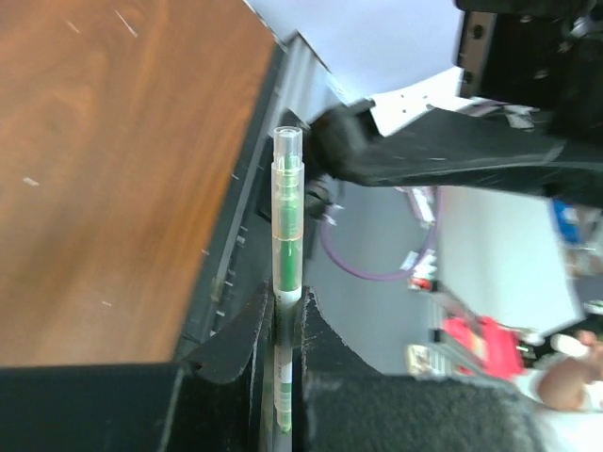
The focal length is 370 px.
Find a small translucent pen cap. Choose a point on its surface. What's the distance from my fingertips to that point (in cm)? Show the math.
Where the fingertips would meet: pixel (287, 289), depth ≈ 14.8 cm
Small translucent pen cap: pixel (287, 137), depth ≈ 10.5 cm
Forward = object depth − fingertip depth = 10.5 − 14.8 = -4.3 cm
Right of the fingertips ≈ 0.3 cm
Down from the fingertips ≈ -5.1 cm
Distance = √(forward² + right² + down²) = √((-4.3)² + 0.3² + (-5.1)²) = 6.7 cm
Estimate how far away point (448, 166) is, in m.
0.14
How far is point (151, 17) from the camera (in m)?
0.42
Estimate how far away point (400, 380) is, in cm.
3.3
